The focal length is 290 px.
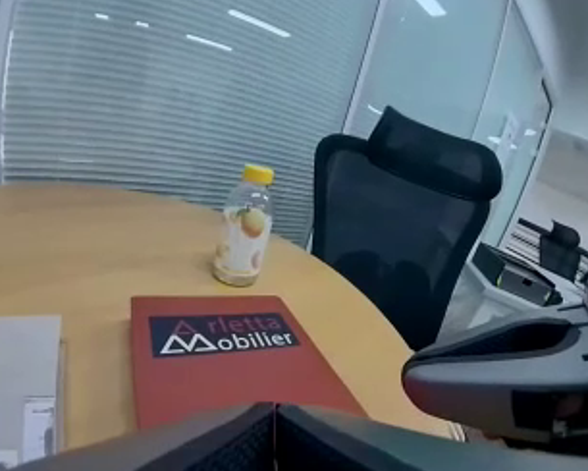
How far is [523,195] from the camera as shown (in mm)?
2884

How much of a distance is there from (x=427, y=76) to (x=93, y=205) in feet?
4.70

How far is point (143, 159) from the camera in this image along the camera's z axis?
740 millimetres

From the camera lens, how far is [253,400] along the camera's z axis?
190mm

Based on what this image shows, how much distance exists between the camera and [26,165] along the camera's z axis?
560 mm

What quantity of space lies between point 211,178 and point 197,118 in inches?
7.25

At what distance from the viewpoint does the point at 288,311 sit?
315mm

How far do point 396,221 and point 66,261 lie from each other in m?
0.68

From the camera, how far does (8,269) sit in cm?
27.1

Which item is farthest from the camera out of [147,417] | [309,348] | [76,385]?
[309,348]

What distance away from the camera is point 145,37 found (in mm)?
620

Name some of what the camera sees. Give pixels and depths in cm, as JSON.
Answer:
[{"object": "red book", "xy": [234, 358], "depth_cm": 22.5}, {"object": "yellow cap", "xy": [259, 176], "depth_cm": 37.0}]

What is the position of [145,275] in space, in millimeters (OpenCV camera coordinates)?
(-200, 51, 363)

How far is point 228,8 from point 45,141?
23.52 inches

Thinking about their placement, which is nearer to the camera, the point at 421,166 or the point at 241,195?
the point at 241,195

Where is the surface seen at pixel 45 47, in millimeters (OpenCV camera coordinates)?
(-566, -461, 492)

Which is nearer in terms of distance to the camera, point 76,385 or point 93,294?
point 76,385

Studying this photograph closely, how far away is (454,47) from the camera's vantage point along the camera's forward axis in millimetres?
1277
